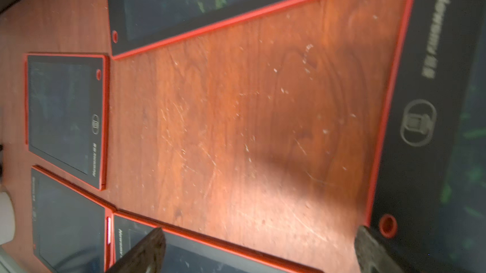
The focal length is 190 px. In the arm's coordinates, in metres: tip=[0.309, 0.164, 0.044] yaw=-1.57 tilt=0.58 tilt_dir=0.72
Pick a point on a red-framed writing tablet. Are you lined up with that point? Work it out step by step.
Red-framed writing tablet: pixel (469, 139)
Going straight down, the gripper lands at: (284, 211)
Offset right in the picture ≈ 0.088 m
Offset up in the picture ≈ 0.048 m
Picture right, in the arm's axes = (cos(yaw), sin(yaw)) = (cos(-1.57), sin(-1.57)) = (0.001, -1.000)
Picture up, in the arm's axes = (-sin(yaw), cos(yaw)) = (1.000, 0.001)
Move = offset right * picture right + offset up * picture up = 0.088 * (0.001, -1.000) + 0.048 * (1.000, 0.001) = (0.048, -0.088) m
New position = tip + move = (0.309, 0.164) + (0.048, -0.088) = (0.357, 0.076) m
Length of the move = sqrt(0.048^2 + (-0.088)^2) = 0.100 m
Lined up (within 0.02 m)? 0.100 >= 0.02, so no
